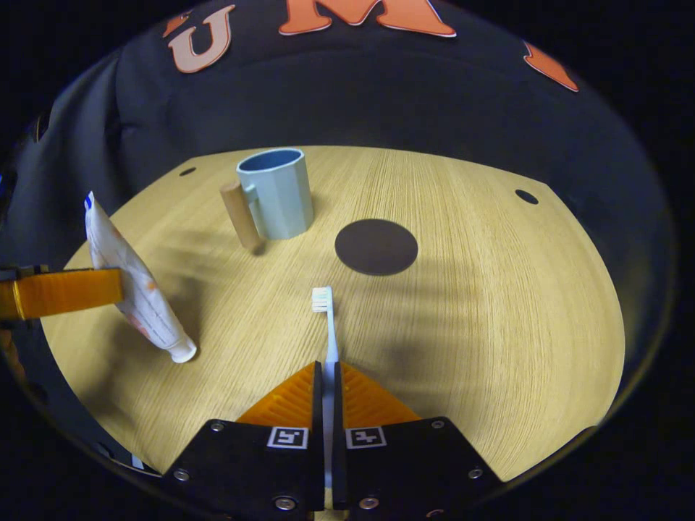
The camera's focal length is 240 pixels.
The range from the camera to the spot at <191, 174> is 455 millimeters.
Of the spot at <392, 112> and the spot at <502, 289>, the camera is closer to the spot at <502, 289>.
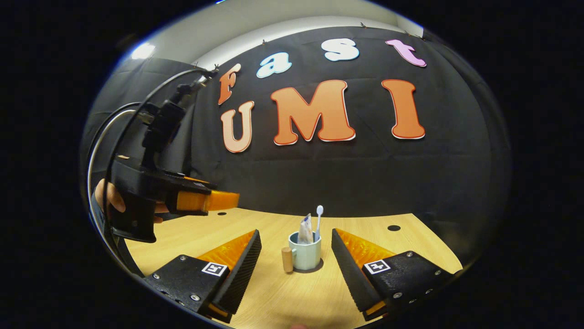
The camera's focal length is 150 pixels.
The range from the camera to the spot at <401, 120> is 400 millimeters.
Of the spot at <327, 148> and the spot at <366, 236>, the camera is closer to the spot at <366, 236>.
